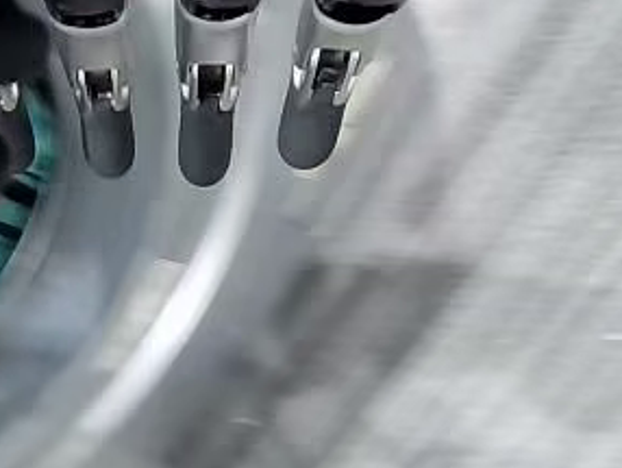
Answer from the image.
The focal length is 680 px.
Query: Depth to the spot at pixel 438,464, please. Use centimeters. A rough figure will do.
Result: roughly 64 centimeters
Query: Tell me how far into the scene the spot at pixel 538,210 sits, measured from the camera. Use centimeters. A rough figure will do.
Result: roughly 64 centimeters
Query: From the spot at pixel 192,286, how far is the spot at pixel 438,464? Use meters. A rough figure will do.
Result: roughly 0.32 meters
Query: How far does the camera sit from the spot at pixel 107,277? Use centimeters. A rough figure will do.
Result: roughly 42 centimeters
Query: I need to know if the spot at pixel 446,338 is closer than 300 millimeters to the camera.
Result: nope
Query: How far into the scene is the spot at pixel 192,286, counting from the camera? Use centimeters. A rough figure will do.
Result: roughly 44 centimeters
